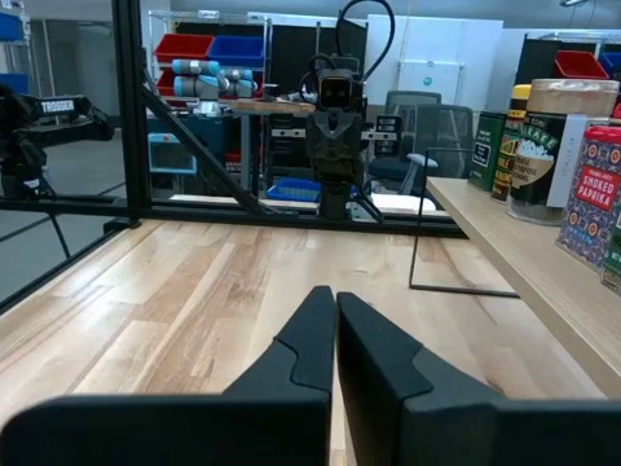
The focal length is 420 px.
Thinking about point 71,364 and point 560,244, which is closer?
point 560,244

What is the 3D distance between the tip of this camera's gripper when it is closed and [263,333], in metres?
0.34

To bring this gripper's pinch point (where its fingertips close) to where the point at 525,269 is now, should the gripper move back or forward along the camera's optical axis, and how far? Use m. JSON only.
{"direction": "forward", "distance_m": 0.144}

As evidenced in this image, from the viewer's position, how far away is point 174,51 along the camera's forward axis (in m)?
3.55

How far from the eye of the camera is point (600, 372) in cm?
16.7

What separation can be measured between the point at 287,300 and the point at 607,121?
351 millimetres

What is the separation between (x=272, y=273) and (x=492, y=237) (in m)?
0.33

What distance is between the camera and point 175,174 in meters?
2.64

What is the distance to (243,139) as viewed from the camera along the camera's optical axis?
2612 millimetres

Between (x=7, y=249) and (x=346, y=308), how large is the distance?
336.9 cm

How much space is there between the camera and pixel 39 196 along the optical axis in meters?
0.80

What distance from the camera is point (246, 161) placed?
104.34 inches

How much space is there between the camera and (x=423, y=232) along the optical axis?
769mm

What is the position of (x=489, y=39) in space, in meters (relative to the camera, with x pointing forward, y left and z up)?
(4.319, -1.812, 1.963)

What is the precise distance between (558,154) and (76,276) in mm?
545

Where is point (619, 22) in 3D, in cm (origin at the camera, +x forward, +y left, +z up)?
(414.5, -296.8, 202.7)

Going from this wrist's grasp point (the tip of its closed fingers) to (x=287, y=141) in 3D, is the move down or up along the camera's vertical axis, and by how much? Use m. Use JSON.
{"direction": "up", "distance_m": 0.155}

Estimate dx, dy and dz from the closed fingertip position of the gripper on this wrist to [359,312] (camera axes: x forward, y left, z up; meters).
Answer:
(-0.019, -0.004, 0.003)

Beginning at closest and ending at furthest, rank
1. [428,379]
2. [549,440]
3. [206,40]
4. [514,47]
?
[549,440], [428,379], [206,40], [514,47]

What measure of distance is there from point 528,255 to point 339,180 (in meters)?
0.49

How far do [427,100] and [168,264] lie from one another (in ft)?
11.78

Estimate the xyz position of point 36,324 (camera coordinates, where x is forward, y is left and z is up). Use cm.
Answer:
(42.2, 28.6, -9.5)

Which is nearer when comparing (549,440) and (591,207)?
(549,440)

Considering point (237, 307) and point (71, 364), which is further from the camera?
point (237, 307)

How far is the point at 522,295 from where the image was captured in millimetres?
241

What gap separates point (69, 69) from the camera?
429.9 centimetres

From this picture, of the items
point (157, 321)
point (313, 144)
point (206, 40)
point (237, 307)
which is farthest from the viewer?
point (206, 40)
